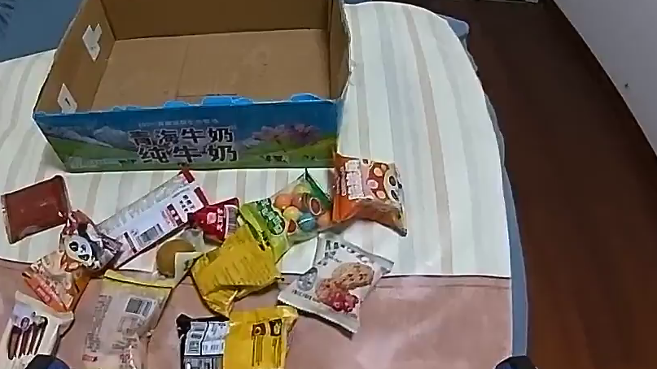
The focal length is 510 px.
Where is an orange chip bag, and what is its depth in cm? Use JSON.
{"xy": [367, 189], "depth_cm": 55.6}
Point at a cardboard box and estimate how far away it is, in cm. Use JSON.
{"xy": [191, 68], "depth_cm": 71.4}
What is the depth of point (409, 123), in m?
0.629
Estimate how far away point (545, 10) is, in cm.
205.4
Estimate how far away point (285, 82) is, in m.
0.688
